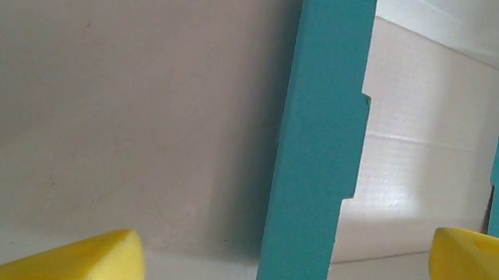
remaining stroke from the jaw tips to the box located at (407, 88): 0.138 m
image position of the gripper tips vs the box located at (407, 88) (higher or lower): lower
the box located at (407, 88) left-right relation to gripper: right
